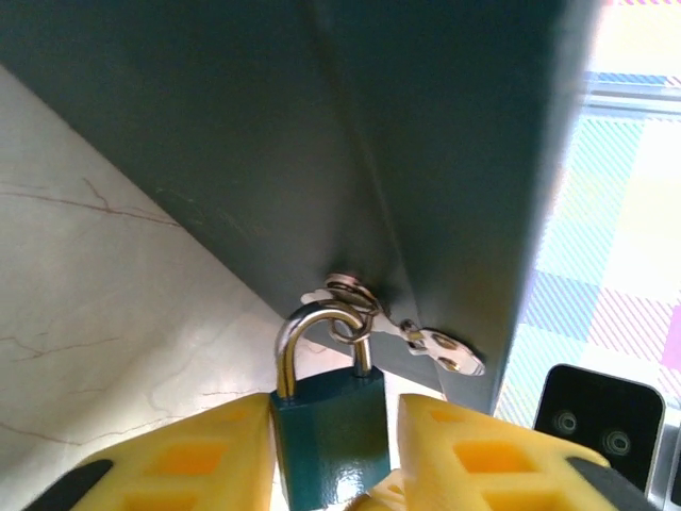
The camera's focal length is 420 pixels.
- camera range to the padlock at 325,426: 8.5 centimetres.
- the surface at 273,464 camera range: 8.3 centimetres.
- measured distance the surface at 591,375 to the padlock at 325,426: 11.7 centimetres.
